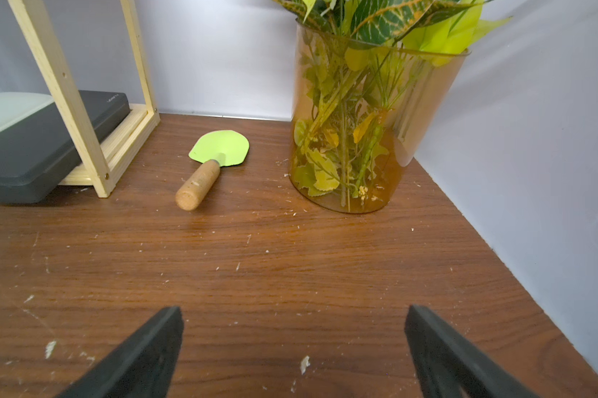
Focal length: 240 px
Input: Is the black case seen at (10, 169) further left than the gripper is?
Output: Yes
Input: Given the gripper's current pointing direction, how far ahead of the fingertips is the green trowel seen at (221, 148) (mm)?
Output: 279
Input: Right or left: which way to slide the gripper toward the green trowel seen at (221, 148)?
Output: left
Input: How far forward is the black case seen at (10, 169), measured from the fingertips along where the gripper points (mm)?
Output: 137
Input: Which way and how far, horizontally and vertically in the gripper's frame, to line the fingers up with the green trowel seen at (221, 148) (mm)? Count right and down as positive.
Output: [-95, 29]
